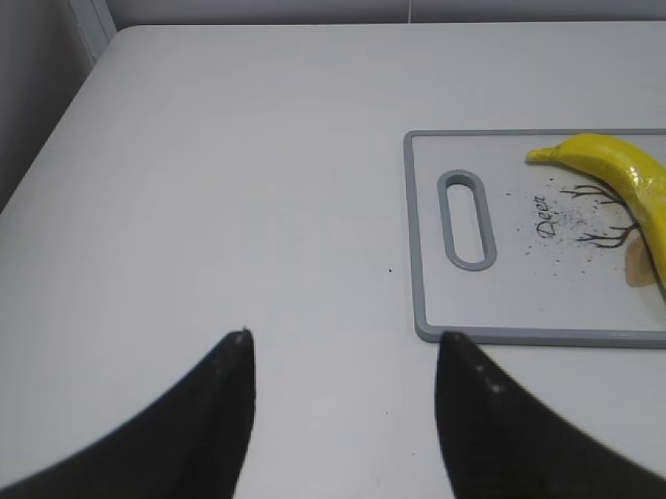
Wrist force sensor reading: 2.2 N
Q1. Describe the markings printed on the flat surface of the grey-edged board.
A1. It has dark lettering and a dark branching design like twigs or leaves.

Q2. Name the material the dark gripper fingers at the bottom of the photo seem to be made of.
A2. Black plastic or rubber

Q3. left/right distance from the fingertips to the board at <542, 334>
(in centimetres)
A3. right: 14.2cm

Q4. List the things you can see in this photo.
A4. A white tabletop, a grey-edged board with a banana on it, and two dark gripper fingers are in view.

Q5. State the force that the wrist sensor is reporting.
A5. 2.2 N

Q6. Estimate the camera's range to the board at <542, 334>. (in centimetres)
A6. 36.2cm

